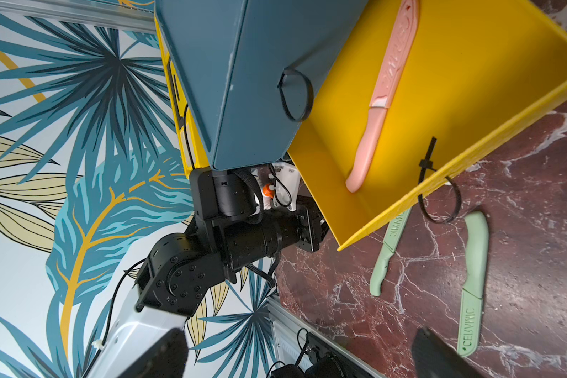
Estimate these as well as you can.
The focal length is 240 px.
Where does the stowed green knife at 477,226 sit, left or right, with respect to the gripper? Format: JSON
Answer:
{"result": "right"}
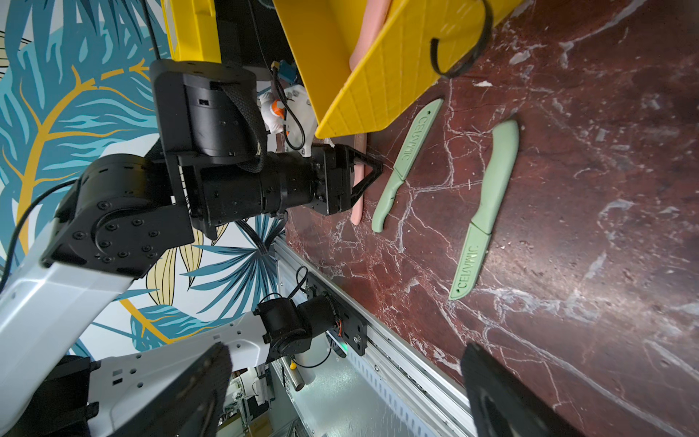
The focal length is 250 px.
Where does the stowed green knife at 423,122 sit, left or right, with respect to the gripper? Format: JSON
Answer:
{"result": "right"}
